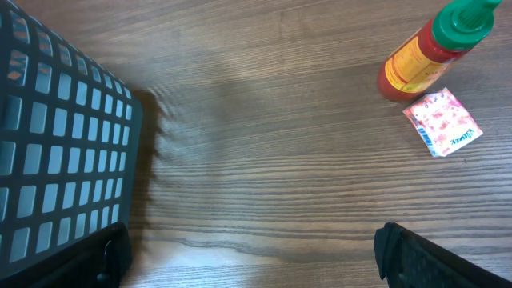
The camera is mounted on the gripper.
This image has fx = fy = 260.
(1) Someone ordered these by distance from the lens, farthest first: the small pink sachet @ column 442, row 121, then the green cap @ column 462, row 26. Is that correct or wrong? Answer in JSON.
Solution: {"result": "correct"}
(2) If you slide a card upward over the picture from the bottom, which of the small pink sachet @ column 442, row 121 or the green cap @ column 462, row 26 disappears sooner? Answer in JSON.
Solution: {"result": "the small pink sachet"}
(3) Would `dist(the small pink sachet @ column 442, row 121) > dist(the green cap @ column 462, row 26)` evaluate to true, with dist measured from the camera? Answer in JSON.
Solution: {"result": "yes"}
(4) Gripper yanks the green cap @ column 462, row 26 sideways, camera view: which way does it go, left or right? Answer in JSON.
Solution: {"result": "left"}
(5) If the arm reached for the image centre instead of the green cap @ column 462, row 26, which way would it be off from the green cap @ column 462, row 26, right or left? Answer in JSON.
Solution: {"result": "left"}
